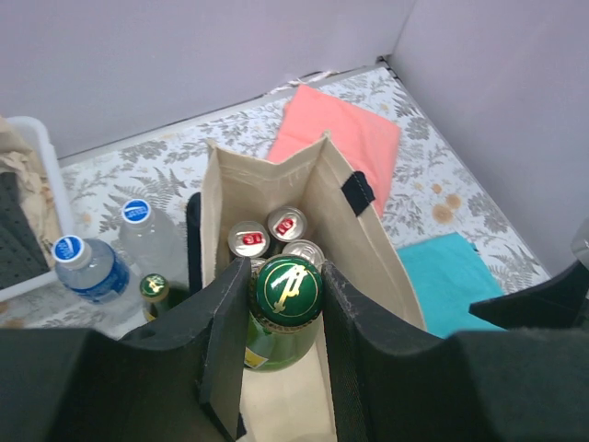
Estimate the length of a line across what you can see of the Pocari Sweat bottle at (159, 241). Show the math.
Actual span ≈ 6.0 cm
Opposite edges: (134, 259), (177, 229)
Span in pixels = √((177 - 134)² + (259 - 229)²) = 52 px
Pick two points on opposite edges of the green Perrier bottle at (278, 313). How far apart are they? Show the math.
Actual span ≈ 1.7 cm
Opposite edges: (250, 311), (317, 316)
Span in pixels = √((317 - 250)² + (316 - 311)²) = 67 px
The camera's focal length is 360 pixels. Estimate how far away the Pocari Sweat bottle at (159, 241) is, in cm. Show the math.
Distance = focal length · actual span / span in pixels = 360 · 6.0 / 52 = 41.5 cm
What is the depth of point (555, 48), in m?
0.54
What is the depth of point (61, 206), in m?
0.47
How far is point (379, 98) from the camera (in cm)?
77.7
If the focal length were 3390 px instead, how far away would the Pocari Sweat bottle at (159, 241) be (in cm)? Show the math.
Distance = focal length · actual span / span in pixels = 3390 · 6.0 / 52 = 391.2 cm
